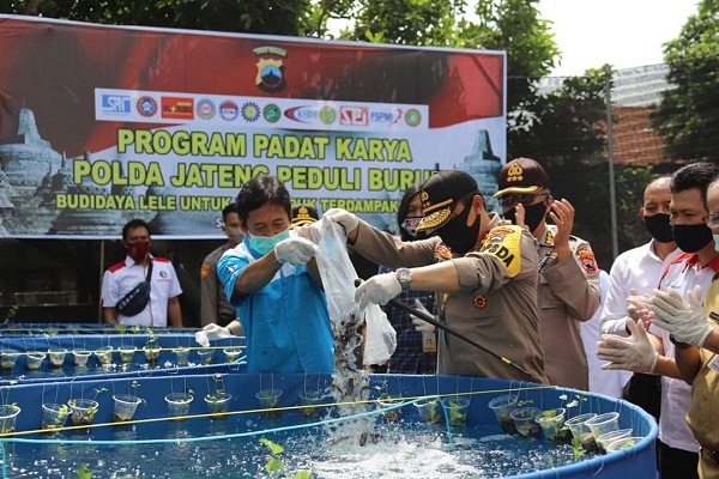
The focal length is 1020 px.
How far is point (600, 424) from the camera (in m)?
3.303
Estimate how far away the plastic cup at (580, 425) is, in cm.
339.8
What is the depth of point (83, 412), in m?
3.856
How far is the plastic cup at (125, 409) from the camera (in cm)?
393.4
